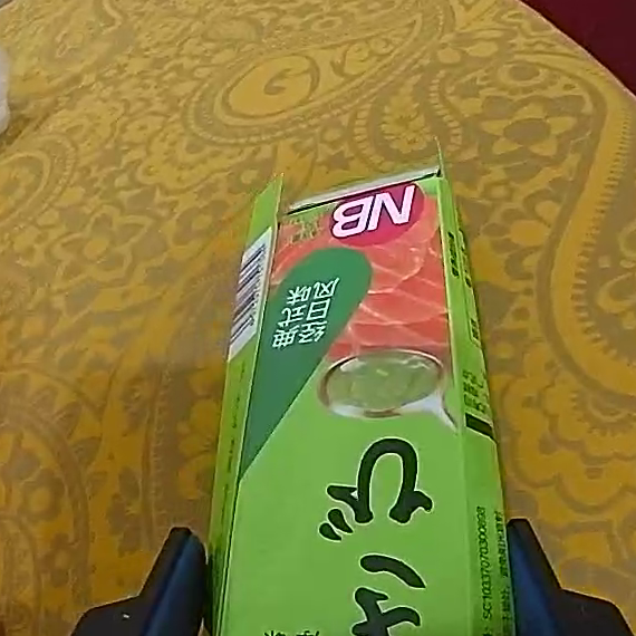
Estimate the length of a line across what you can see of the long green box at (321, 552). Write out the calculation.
True span ≈ 4.9 cm
Opposite edges: (211, 548), (505, 560)
Span in the image = √((505 - 211)² + (560 - 548)²) = 294 px
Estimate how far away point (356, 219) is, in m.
0.150
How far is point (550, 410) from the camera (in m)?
0.141
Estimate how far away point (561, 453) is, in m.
0.136
